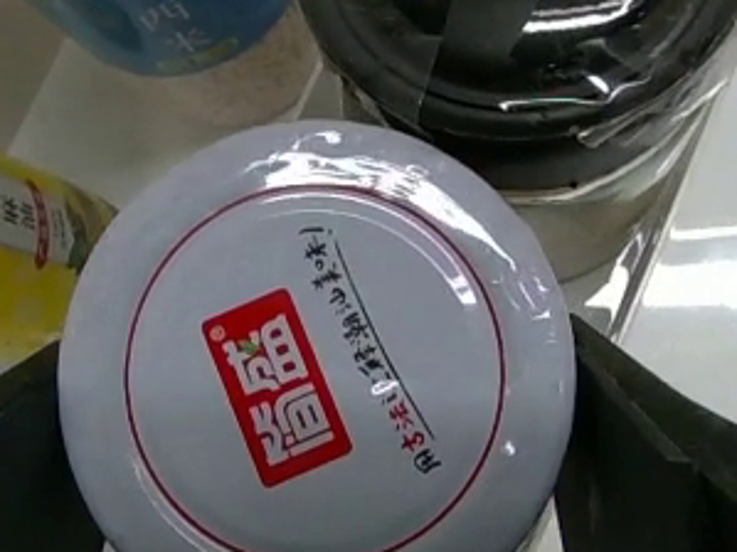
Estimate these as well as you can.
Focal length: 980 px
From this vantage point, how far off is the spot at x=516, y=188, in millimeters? Its depth is about 133 mm.
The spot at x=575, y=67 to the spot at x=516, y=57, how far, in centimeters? roughly 0.7 cm
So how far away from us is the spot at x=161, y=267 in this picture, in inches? About 4.3 in from the camera.
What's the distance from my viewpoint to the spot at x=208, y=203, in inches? The camera is 4.3 in from the spot at x=208, y=203.
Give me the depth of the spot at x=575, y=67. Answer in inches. Somewhere near 4.7 in.
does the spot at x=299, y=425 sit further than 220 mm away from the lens no
